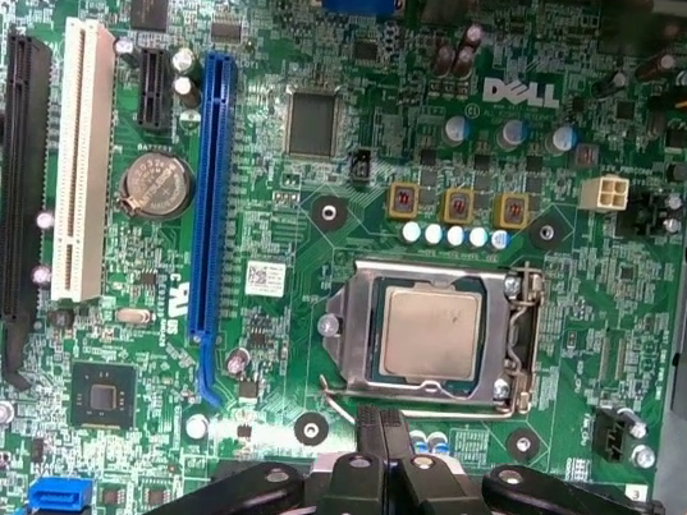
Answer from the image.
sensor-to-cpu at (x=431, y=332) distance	0.168 meters
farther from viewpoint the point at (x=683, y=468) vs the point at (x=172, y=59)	the point at (x=683, y=468)
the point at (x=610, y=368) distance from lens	0.174 meters
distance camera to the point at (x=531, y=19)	0.169 meters
